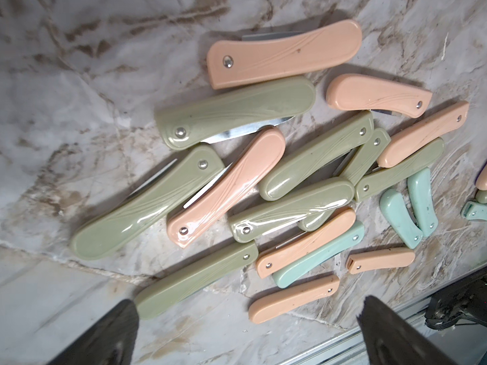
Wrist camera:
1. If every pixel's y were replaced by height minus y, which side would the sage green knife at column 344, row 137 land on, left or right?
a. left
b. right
b. right
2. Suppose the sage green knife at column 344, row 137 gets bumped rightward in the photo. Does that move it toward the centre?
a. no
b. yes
a. no
